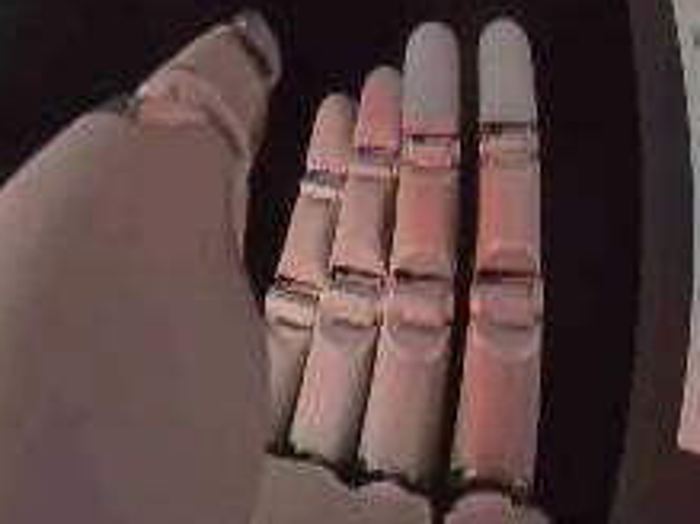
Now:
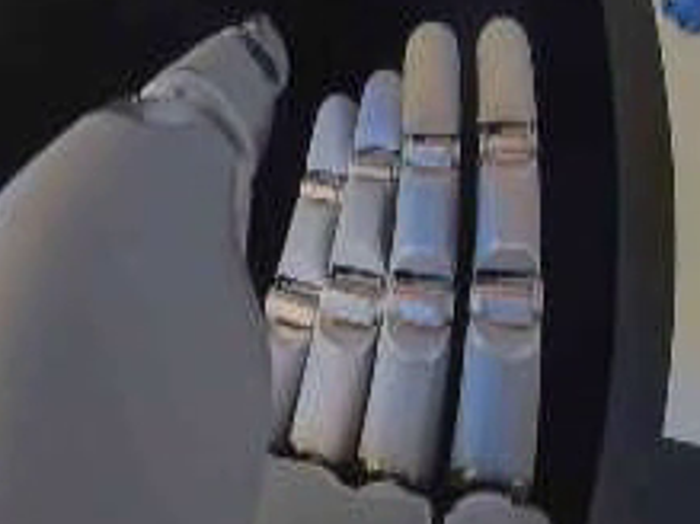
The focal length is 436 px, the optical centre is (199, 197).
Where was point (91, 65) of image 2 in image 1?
[124, 72]
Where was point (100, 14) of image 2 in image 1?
[133, 21]
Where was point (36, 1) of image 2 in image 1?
[68, 7]
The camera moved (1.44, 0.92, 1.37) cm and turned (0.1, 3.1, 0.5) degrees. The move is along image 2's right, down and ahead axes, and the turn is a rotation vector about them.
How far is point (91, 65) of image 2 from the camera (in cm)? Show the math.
In image 1: (124, 72)
Lens distortion: too large to triangulate
Depth by eye ≈ 77.6 cm
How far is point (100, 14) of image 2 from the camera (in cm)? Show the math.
In image 1: (133, 21)
Lens distortion: too large to triangulate
Depth by eye ≈ 79.7 cm
